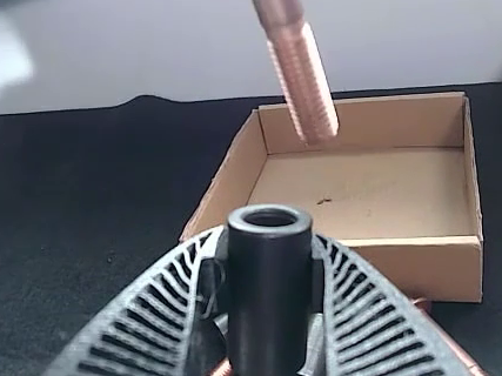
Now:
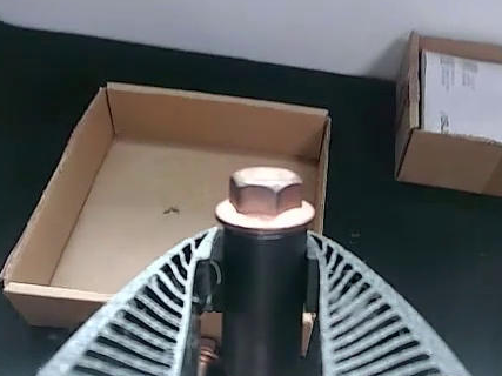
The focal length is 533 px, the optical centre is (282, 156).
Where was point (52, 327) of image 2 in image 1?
hidden
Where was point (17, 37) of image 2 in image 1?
[183, 108]
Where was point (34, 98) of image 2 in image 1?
[200, 144]
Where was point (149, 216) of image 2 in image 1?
[304, 207]
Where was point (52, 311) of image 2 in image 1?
hidden
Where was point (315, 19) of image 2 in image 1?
[439, 30]
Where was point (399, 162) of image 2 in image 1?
out of view
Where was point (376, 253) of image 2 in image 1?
out of view
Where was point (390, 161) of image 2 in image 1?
out of view
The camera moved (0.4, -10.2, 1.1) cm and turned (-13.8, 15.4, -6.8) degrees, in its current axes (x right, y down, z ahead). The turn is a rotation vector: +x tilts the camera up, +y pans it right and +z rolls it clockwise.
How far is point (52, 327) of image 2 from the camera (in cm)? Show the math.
In image 1: hidden, so can't triangulate
Estimated depth ≈ 31.4 cm
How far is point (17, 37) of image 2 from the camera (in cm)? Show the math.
In image 1: (183, 108)
Lens distortion: small
With the camera's turn undone = (183, 108) rotated by (13.8, -15.4, 6.8) degrees = (28, -62)
Shift in y = -62 − 37 = -99 px
Pixels from centre = -62 − 156 = -218 px
Depth = (focal length × move down − pixels from centre × move ahead) / shift = (533 × (-10.2) − (-218) × 1.1) / (-99) = (-5436.6 − (-239.8)) / (-99) = -5196.8 / (-99) = 52.5 cm
